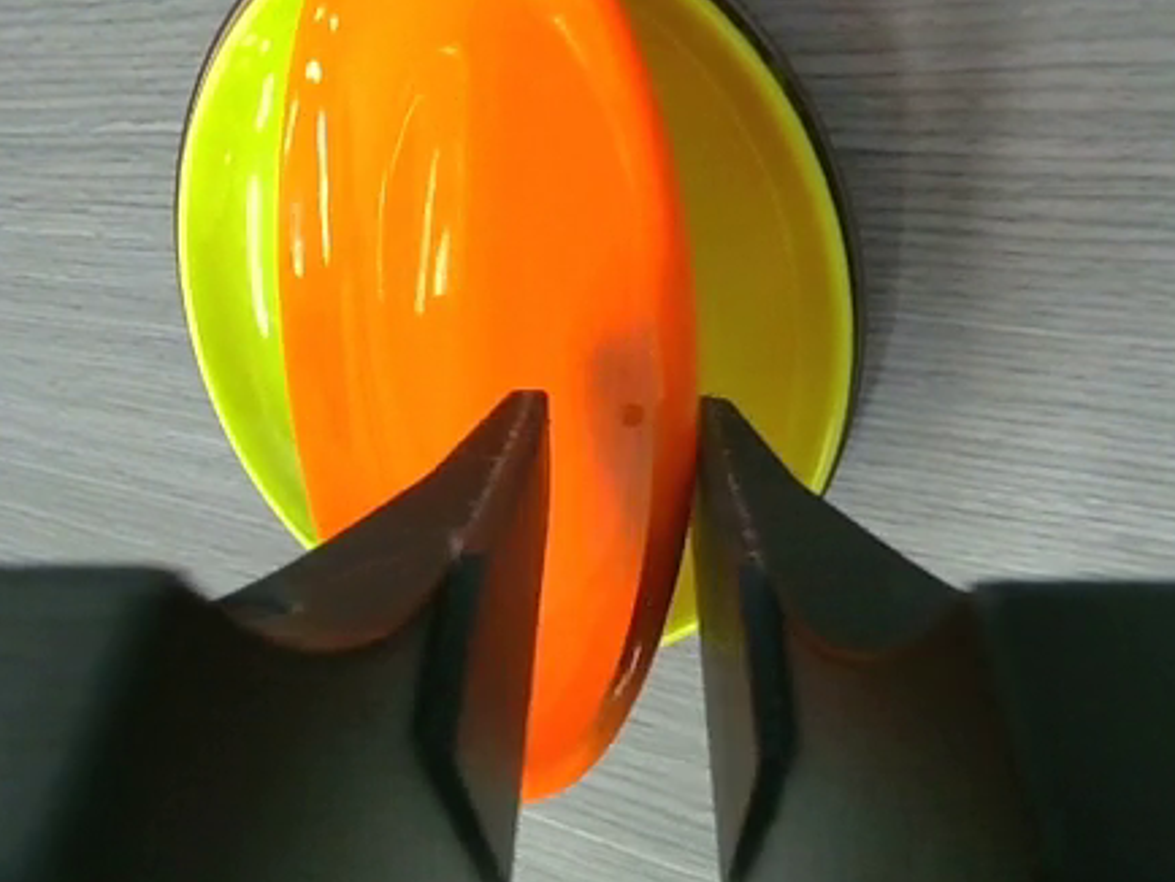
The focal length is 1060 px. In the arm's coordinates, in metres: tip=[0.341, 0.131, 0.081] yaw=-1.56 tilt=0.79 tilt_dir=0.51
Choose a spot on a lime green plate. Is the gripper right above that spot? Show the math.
Lime green plate: at (754, 236)
Where the gripper would land: (615, 416)
Error right in the image ~ 0.007 m
Error up in the image ~ 0.021 m
Image right, in the arm's axes = (cos(yaw), sin(yaw)) = (cos(-1.56), sin(-1.56)) = (0.011, -1.000)
Image up, in the arm's axes = (-sin(yaw), cos(yaw)) = (1.000, 0.011)
Move = error right * image right + error up * image up = 0.007 * (0.011, -1.000) + 0.021 * (1.000, 0.011) = (0.021, -0.007) m
Goal = tip + move = (0.341, 0.131) + (0.021, -0.007) = (0.362, 0.124) m
Distance to move = sqrt(0.021**2 + (-0.007)**2) = 0.022 m
Lined up (within 0.02 m)? 0.022 >= 0.02, so no
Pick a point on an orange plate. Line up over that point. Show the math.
Orange plate: at (442, 128)
Where the gripper would land: (615, 416)
Error right in the image ~ -0.040 m
Error up in the image ~ 0.037 m
Image right, in the arm's axes = (cos(yaw), sin(yaw)) = (cos(-1.56), sin(-1.56)) = (0.011, -1.000)
Image up, in the arm's axes = (-sin(yaw), cos(yaw)) = (1.000, 0.011)
Move = error right * image right + error up * image up = -0.040 * (0.011, -1.000) + 0.037 * (1.000, 0.011) = (0.037, 0.040) m
Goal = tip + move = (0.341, 0.131) + (0.037, 0.040) = (0.378, 0.171) m
Distance to move = sqrt(0.037**2 + 0.040**2) = 0.054 m
Lined up before the move (within 0.02 m)? 0.054 >= 0.02, so no
